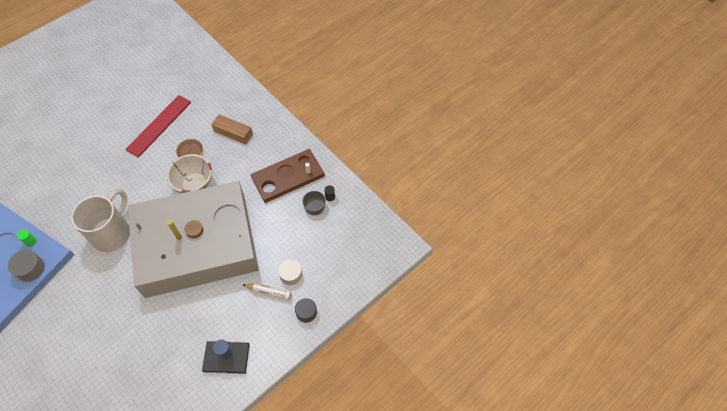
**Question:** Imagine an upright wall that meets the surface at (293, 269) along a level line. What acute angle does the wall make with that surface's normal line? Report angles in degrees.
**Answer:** 0°

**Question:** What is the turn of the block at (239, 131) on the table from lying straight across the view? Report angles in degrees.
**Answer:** 25°

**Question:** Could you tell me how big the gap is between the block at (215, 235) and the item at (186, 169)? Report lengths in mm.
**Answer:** 8mm

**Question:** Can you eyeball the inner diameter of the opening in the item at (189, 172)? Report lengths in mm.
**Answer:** 78mm

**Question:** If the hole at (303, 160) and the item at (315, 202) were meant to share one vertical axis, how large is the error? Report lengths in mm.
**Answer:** 102mm

